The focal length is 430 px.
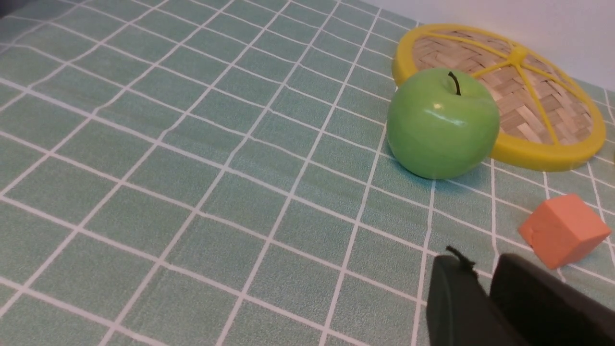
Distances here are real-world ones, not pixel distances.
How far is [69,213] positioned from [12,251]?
0.105 ft

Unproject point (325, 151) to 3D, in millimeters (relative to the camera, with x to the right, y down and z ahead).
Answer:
(12, -20, 325)

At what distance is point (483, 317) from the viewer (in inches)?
3.46

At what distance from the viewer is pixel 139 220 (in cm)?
24.3

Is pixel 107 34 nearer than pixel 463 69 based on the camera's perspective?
Yes

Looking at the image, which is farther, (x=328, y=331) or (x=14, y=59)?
(x=14, y=59)

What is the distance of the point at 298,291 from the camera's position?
23.8cm

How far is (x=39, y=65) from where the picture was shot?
12.17 inches

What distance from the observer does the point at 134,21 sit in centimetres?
37.7

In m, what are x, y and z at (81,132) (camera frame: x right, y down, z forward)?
(-0.145, -0.029, 0.276)

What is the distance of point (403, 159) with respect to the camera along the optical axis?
318 millimetres

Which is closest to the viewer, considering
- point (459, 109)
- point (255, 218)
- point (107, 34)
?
point (255, 218)

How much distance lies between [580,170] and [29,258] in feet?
1.40

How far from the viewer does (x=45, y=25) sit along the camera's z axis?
1.124 ft

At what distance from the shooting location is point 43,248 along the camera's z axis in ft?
0.71

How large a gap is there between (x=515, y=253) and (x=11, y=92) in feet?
1.17

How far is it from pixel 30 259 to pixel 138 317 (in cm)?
6.1

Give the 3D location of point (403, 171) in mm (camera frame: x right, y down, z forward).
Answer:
(72, -5, 332)

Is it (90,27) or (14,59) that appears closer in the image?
(14,59)

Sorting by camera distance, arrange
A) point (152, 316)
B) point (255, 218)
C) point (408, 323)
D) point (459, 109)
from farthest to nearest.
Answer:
point (459, 109) > point (255, 218) > point (408, 323) > point (152, 316)

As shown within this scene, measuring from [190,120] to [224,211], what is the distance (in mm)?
85

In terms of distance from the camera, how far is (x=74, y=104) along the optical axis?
0.29 metres
